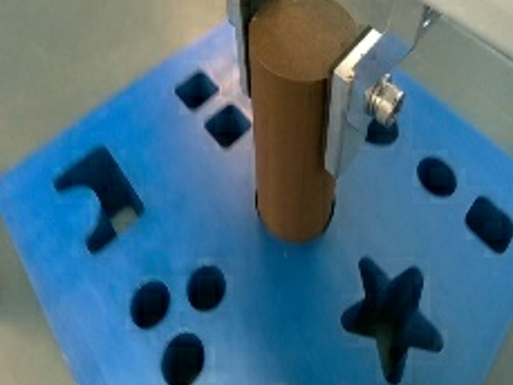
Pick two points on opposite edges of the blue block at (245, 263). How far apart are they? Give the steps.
Physical span ~ 25.4 cm
Edge pixels: (26, 160), (486, 377)
Span in the image = sqrt((486 - 26)**2 + (377 - 160)**2) = 509 px
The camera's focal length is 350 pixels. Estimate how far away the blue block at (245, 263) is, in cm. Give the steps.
Depth = focal length * physical span / span in the image = 350 * 25.4 / 509 = 17.5 cm
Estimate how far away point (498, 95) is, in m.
0.310
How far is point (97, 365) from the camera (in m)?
0.151
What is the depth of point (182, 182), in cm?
19.6
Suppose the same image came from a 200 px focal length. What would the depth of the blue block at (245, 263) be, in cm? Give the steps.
Depth = focal length * physical span / span in the image = 200 * 25.4 / 509 = 10.0 cm
